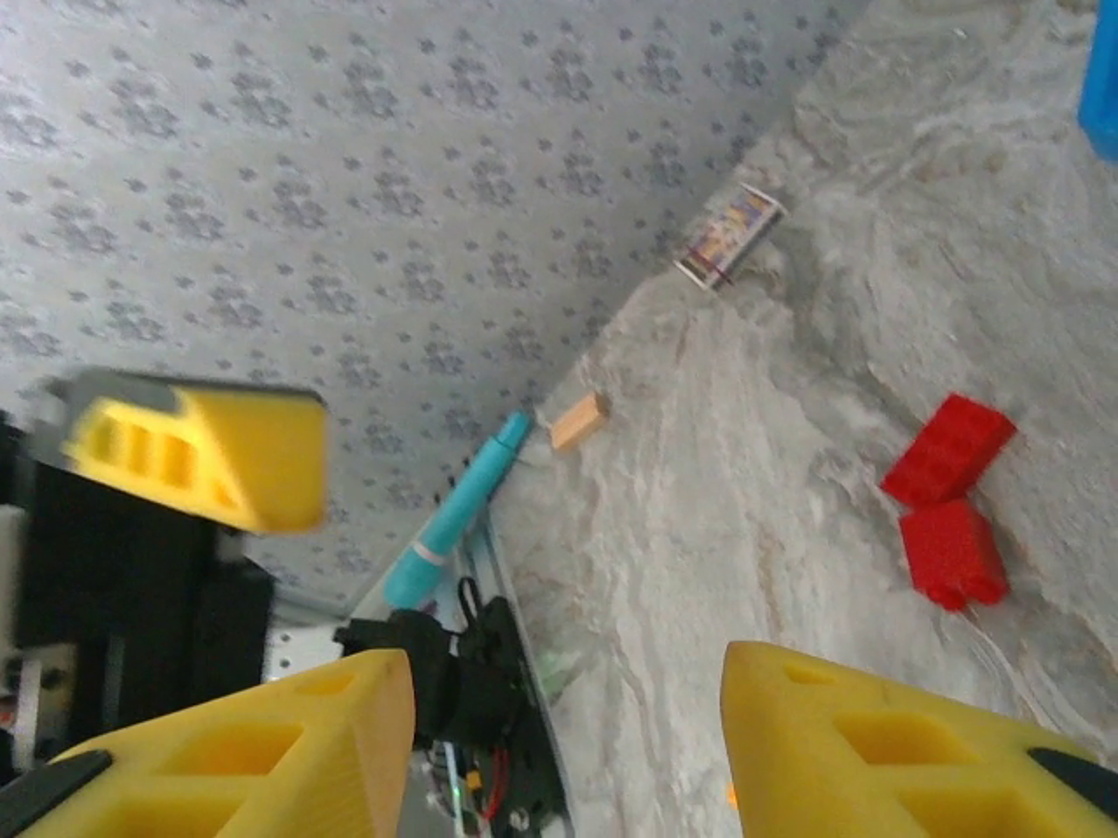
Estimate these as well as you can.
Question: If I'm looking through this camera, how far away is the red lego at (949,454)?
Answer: About 34.6 cm.

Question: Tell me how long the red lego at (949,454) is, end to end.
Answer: About 6.2 cm.

